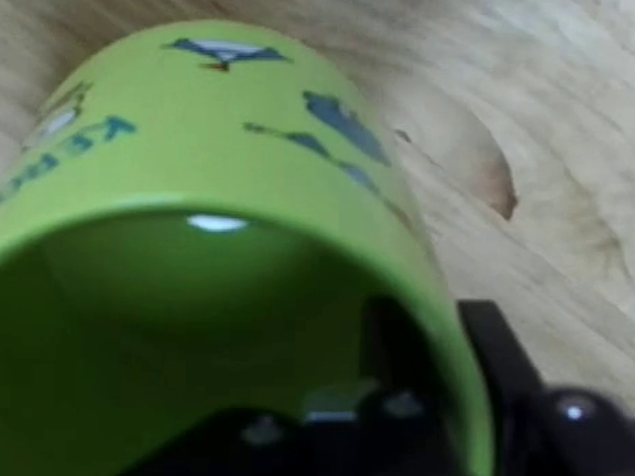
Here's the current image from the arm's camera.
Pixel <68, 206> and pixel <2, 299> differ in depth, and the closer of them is pixel <68, 206>.
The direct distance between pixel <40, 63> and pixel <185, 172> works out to 123 millimeters.
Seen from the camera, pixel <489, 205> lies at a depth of 265 millimeters.
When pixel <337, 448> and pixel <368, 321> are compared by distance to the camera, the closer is pixel <337, 448>.
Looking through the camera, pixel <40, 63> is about 236 millimeters away.
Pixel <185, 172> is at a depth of 128 millimeters.
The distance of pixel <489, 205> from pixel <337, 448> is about 150 millimeters.
